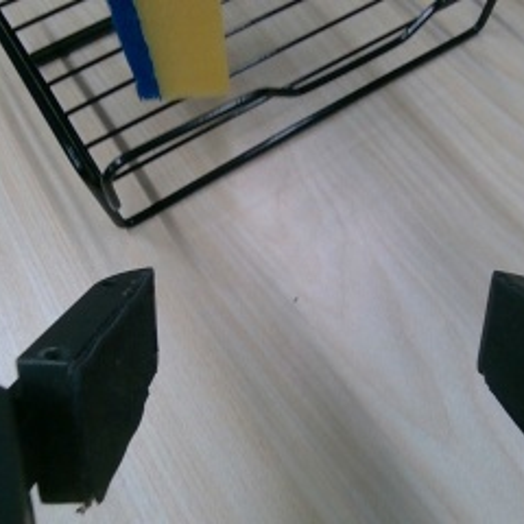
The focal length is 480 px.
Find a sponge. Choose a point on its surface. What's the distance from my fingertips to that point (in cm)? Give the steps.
Where the fingertips would meet: pixel (309, 289), depth ≈ 11.2 cm
Sponge: pixel (182, 42), depth ≈ 15.5 cm
Ahead = object depth - fingertip depth = 15.5 - 11.2 = 4.3 cm
Right of the fingertips ≈ -3.8 cm
Down from the fingertips ≈ -7.9 cm
Straight-line distance = √(ahead² + right² + down²) = √(4.3² + (-3.8)² + (-7.9)²) = 9.8 cm
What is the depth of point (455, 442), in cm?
16.4
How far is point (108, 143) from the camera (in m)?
0.215
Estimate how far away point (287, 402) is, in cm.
17.0
